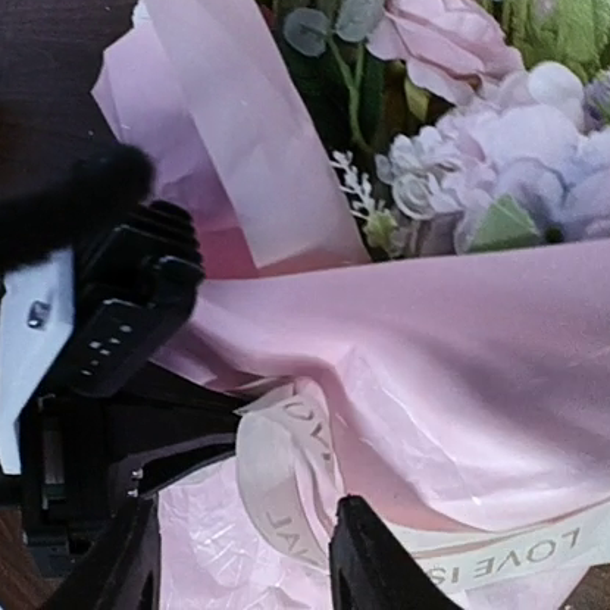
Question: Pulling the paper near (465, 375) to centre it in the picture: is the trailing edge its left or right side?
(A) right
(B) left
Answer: (A)

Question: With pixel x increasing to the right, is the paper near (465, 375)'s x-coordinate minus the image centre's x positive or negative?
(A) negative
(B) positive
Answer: (B)

